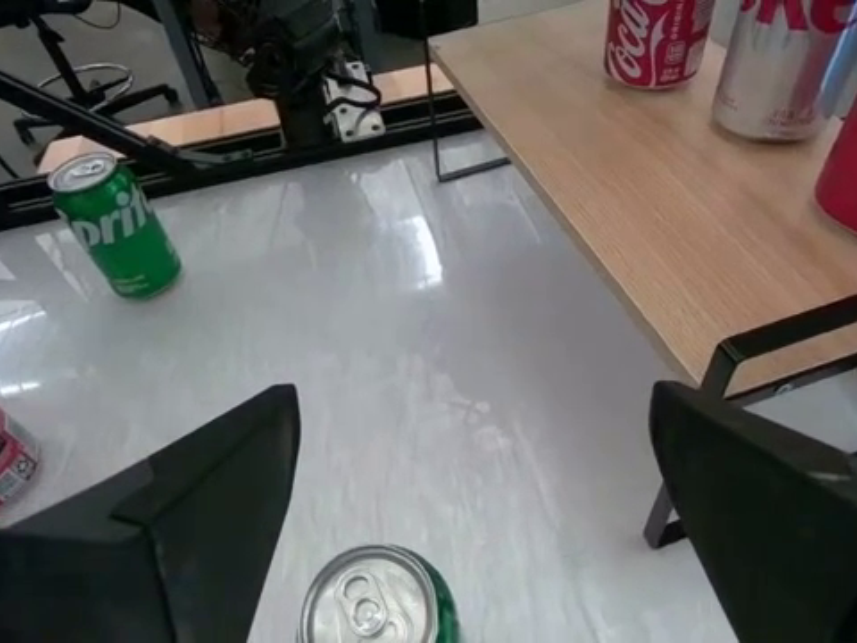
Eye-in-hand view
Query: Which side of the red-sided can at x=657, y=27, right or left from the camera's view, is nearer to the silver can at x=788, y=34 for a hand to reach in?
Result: right
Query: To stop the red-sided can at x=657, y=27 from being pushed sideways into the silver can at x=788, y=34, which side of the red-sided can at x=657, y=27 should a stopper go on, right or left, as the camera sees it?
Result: right
